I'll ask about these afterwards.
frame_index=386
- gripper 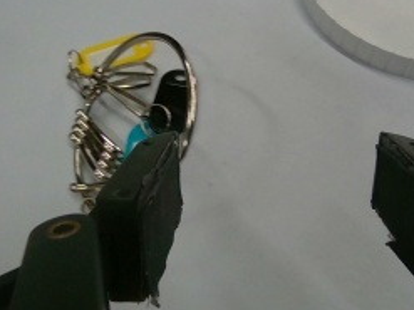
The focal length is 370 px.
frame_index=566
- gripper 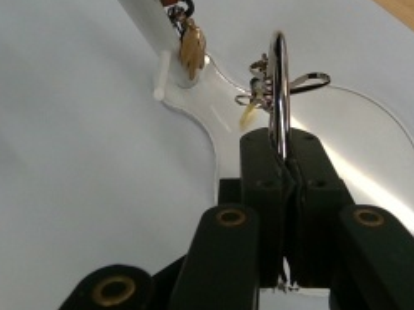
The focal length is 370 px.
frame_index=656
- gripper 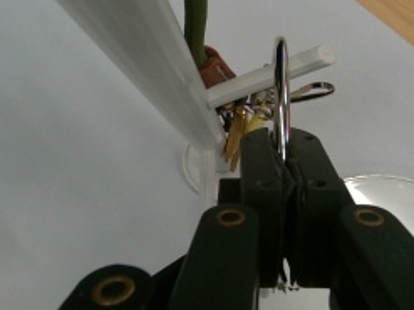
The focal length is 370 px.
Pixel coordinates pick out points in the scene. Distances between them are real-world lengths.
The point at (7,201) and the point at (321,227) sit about 28.8 centimeters from each other.
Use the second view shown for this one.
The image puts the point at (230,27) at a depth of 33.2 centimeters.
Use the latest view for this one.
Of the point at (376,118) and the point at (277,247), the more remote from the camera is the point at (376,118).
